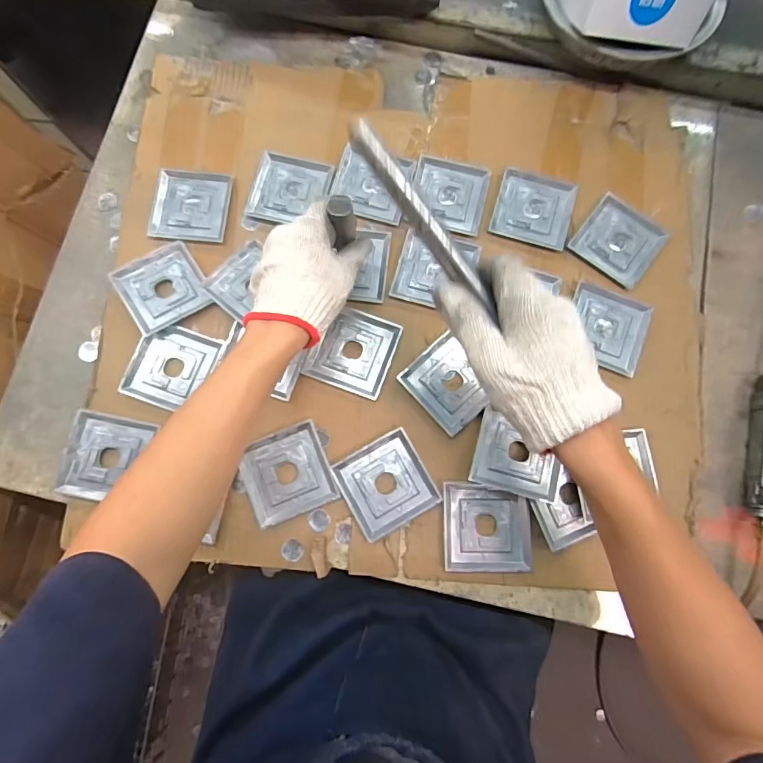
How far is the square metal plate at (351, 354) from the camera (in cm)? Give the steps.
Edges: (309, 352), (385, 380)
Physical span ≈ 9.1 cm
Span in pixels = sqrt((385 - 309)^2 + (380 - 352)^2) = 81 px
Focal length ≈ 440 px
Distance from the camera = focal length * physical span / span in pixels = 440 * 9.1 / 81 = 49.4 cm
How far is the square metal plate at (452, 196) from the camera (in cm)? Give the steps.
Edges: (414, 180), (486, 196)
Physical span ≈ 9.0 cm
Span in pixels = sqrt((486 - 414)^2 + (196 - 180)^2) = 74 px
Distance from the camera = focal length * physical span / span in pixels = 440 * 9.0 / 74 = 53.5 cm
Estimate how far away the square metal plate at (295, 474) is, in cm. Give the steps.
Edges: (245, 491), (327, 458)
Physical span ≈ 9.4 cm
Span in pixels = sqrt((327 - 245)^2 + (491 - 458)^2) = 88 px
Distance from the camera = focal length * physical span / span in pixels = 440 * 9.4 / 88 = 47.0 cm
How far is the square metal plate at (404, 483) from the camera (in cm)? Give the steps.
Edges: (363, 447), (407, 524)
Physical span ≈ 9.4 cm
Span in pixels = sqrt((407 - 363)^2 + (524 - 447)^2) = 89 px
Distance from the camera = focal length * physical span / span in pixels = 440 * 9.4 / 89 = 46.5 cm
